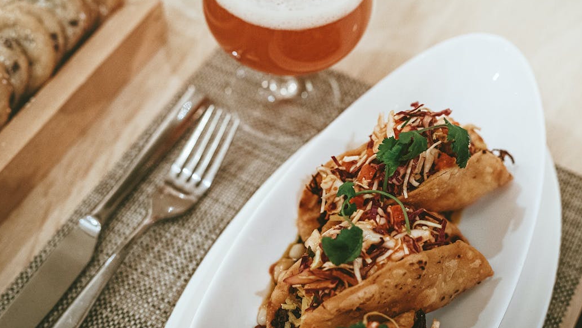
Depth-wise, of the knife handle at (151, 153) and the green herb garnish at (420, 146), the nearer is the green herb garnish.
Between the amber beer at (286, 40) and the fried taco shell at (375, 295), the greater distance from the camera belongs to the amber beer.
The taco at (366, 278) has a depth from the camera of 36 centimeters.
